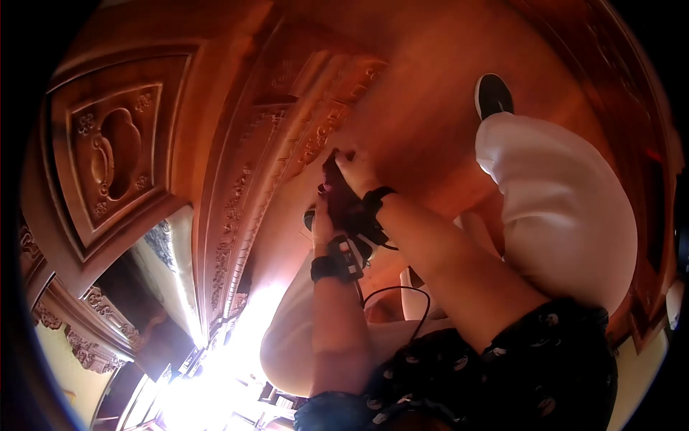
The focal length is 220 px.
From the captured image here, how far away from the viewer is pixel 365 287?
0.735m

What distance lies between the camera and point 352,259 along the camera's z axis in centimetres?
33.0

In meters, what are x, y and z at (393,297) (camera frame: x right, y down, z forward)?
(0.145, 0.283, 0.810)

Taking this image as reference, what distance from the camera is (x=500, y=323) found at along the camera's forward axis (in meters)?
0.130

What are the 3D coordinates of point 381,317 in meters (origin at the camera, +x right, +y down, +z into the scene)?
(0.087, 0.325, 0.717)

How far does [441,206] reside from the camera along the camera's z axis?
1.749ft

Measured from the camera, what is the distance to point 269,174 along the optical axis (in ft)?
1.203

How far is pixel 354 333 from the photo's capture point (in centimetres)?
29.5

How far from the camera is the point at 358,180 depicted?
0.366m

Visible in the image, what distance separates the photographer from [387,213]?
32.1 cm

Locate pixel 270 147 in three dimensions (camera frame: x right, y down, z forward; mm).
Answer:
(-136, -121, 316)

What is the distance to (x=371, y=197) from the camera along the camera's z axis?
13.34 inches
